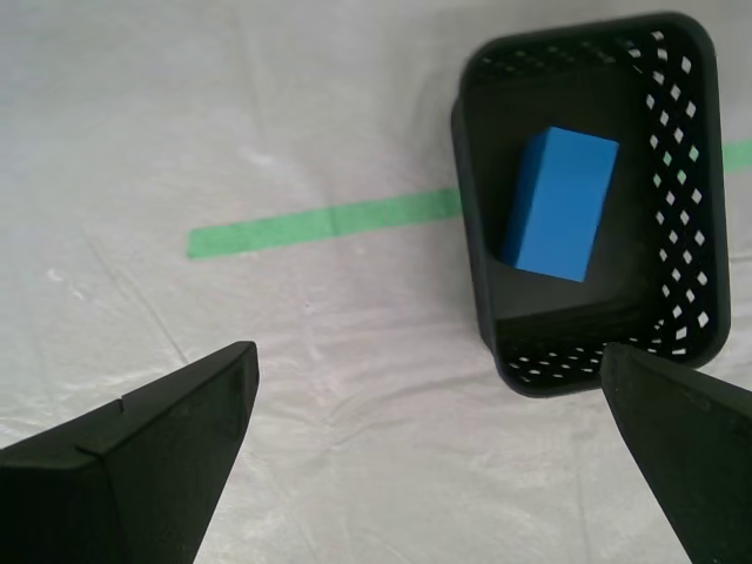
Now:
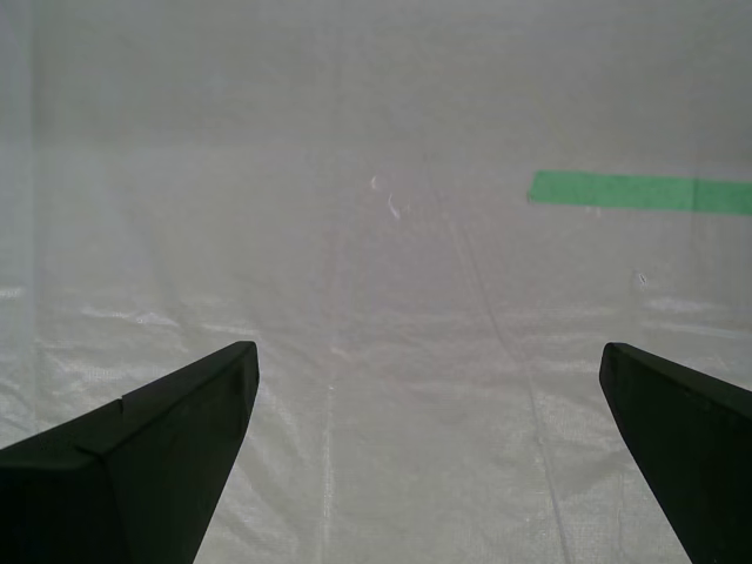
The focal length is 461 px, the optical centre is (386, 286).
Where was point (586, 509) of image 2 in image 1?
[313, 499]
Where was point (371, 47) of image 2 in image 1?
[12, 154]
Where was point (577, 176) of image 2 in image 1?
[226, 228]
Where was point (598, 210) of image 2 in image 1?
[253, 254]
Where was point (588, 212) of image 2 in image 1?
[244, 257]
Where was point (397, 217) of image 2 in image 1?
[82, 298]
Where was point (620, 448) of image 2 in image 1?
[328, 445]
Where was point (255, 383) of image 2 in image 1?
on the gripper
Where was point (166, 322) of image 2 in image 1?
out of view
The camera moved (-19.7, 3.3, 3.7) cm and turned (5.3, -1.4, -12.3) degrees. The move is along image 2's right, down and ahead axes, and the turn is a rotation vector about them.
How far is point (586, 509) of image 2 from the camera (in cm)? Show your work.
Match in image 1: (313, 499)
Lens distortion: small
Corrected for the turn = (313, 499) rotated by (-5.3, 1.4, 12.3) degrees = (271, 531)
Shift in x = 271 - 586 = -315 px
Pixels from centre = 271 - 386 = -115 px
Depth = (focal length * move right - pixels from centre * move ahead) / shift = (461 * (-19.7) - (-115) * 3.7) / (-315) = (-9081.7 - (-425.5)) / (-315) = -8656.2 / (-315) = 27.5 cm
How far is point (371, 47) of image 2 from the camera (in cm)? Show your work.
Match in image 1: (12, 154)
Lens distortion: small
Corrected for the turn = (12, 154) rotated by (-5.3, 1.4, 12.3) degrees = (71, 130)
Shift in x = 71 - 371 = -300 px
Pixels from centre = 71 - 386 = -315 px
Depth = (focal length * move right - pixels from centre * move ahead) / shift = (461 * (-19.7) - (-315) * 3.7) / (-300) = (-9081.7 - (-1165.5)) / (-300) = -7916.2 / (-300) = 26.4 cm
